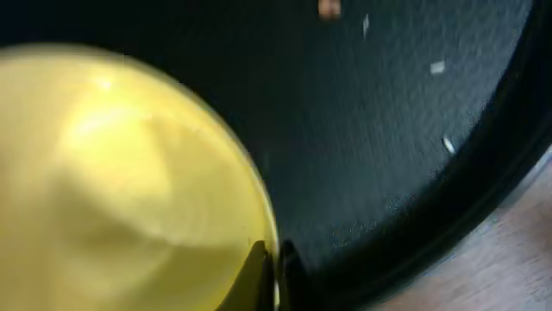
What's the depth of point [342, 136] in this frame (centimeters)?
About 13.1 centimeters
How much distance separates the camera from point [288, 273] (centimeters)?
About 6.9 centimeters
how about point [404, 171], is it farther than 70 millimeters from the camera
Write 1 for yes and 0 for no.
1
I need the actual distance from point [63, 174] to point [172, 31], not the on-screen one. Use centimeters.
About 7.7 centimeters
